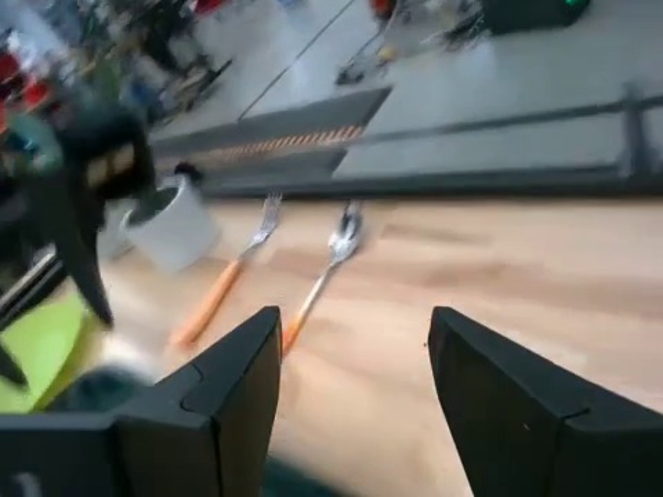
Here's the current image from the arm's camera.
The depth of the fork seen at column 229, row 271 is 0.48 m.
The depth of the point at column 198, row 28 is 5.28 m.
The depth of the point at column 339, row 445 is 0.28 m.
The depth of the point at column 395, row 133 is 2.45 m.
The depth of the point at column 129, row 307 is 0.54 m.
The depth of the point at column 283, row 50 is 4.67 m.
